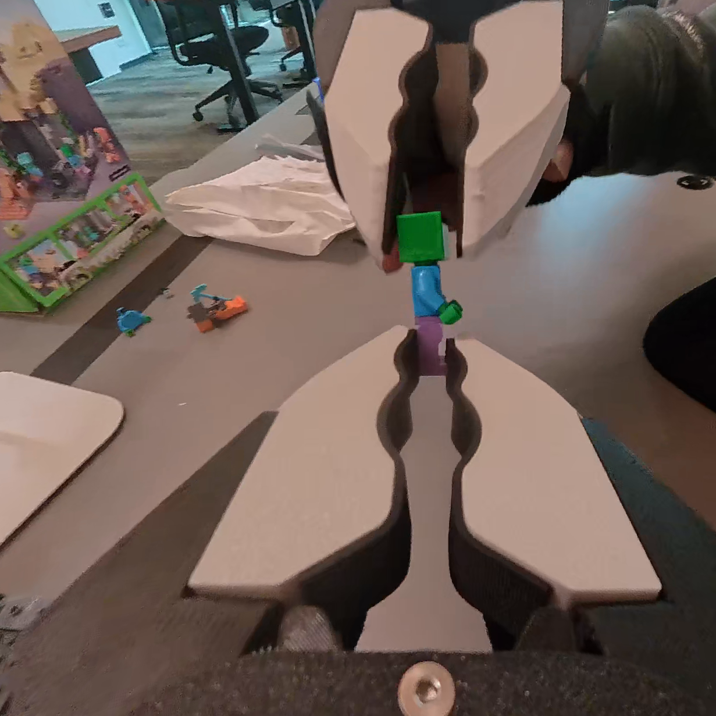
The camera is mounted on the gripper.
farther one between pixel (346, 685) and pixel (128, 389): pixel (128, 389)
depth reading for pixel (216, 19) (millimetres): 2940
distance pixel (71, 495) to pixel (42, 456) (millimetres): 45
